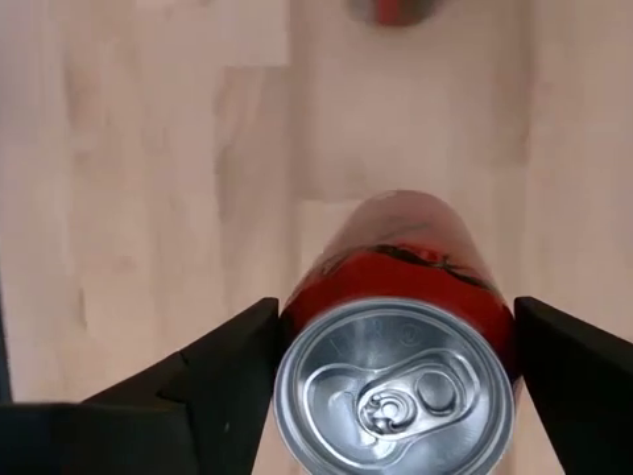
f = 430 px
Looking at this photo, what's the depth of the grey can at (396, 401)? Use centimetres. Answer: 9.2 centimeters
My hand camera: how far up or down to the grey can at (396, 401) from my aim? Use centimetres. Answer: 0.9 centimeters down
